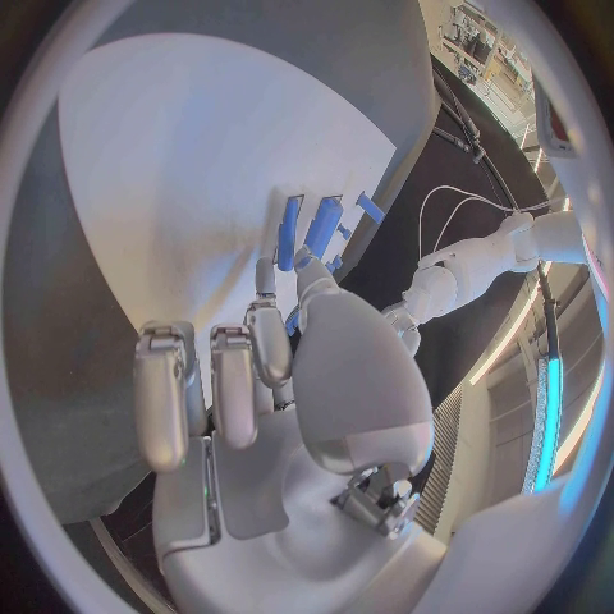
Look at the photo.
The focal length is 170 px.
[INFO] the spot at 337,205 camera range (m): 0.14
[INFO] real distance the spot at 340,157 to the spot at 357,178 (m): 0.07
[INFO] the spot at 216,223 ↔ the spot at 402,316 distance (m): 0.38
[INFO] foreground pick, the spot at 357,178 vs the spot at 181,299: spot at 181,299
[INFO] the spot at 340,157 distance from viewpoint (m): 0.14
